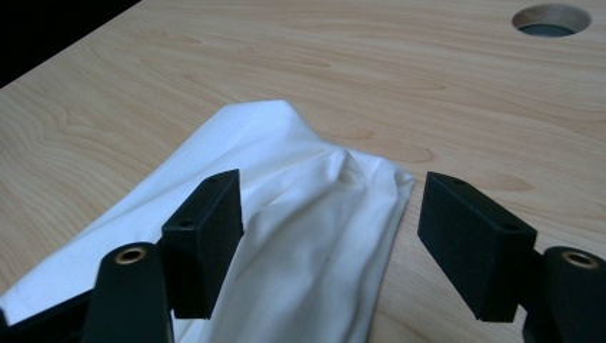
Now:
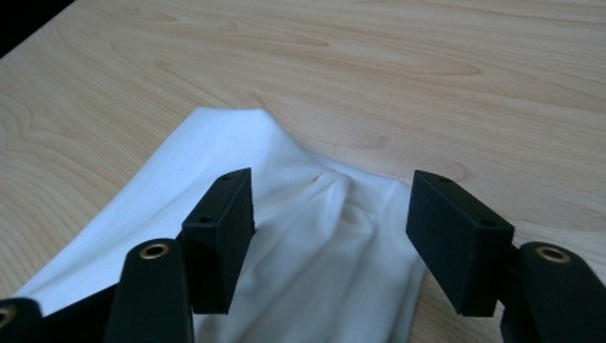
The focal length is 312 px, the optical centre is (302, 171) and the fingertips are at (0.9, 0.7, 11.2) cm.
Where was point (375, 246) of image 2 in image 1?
[364, 201]
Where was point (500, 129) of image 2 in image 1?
[457, 126]
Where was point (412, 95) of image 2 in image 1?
[394, 102]
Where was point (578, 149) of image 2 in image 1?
[510, 140]
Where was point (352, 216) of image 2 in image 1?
[347, 177]
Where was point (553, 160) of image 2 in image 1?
[493, 147]
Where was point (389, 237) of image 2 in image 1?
[375, 196]
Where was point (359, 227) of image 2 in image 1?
[353, 185]
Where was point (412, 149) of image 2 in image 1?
[393, 139]
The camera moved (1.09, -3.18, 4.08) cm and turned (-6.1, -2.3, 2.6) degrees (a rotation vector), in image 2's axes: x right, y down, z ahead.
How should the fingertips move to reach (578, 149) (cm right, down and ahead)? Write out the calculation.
In image 1: (510, 140)
Lens distortion: small
With the camera's turn undone = (510, 140) rotated by (6.1, 2.3, -2.6) degrees = (530, 94)
Shift in y = 94 - 149 = -55 px
Pixels from centre = 94 - 171 = -77 px
Depth = (focal length × move down - pixels from centre × move ahead) / shift = (312 × (-3.18) - (-77) × 4.08) / (-55) = (-992.16 - (-314.16)) / (-55) = -678 / (-55) = 12.3 cm
Right of the camera = (x - centre x) × depth / focal length = (578 - 302) × 12.3 / 312 = 10.9 cm
Down from the camera = (y - centre y) × depth / focal length = (149 - 171) × 12.3 / 312 = -0.9 cm
Offset = (right, down, depth) - fingertips = (10.9, -0.9, 12.3) - (0.9, 0.7, 11.2) = (10.0, -1.6, 1.1) cm
Is that point where the fingertips would close? no
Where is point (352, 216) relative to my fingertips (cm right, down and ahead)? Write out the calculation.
In image 1: (347, 177)
Lens distortion: small
With the camera's turn undone = (347, 177) rotated by (6.1, 2.3, -2.6) degrees = (360, 141)
Shift in y = 141 - 216 = -75 px
Pixels from centre = 141 - 171 = -30 px
Depth = (focal length × move down - pixels from centre × move ahead) / shift = (312 × (-3.18) - (-30) × 4.08) / (-75) = (-992.16 - (-122.4)) / (-75) = -869.76 / (-75) = 11.6 cm
Right of the camera = (x - centre x) × depth / focal length = (352 - 302) × 11.6 / 312 = 1.9 cm
Down from the camera = (y - centre y) × depth / focal length = (216 - 171) × 11.6 / 312 = 1.7 cm
Offset = (right, down, depth) - fingertips = (1.9, 1.7, 11.6) - (0.9, 0.7, 11.2) = (1.0, 1.0, 0.4) cm
Is that point where the fingertips would close? maybe
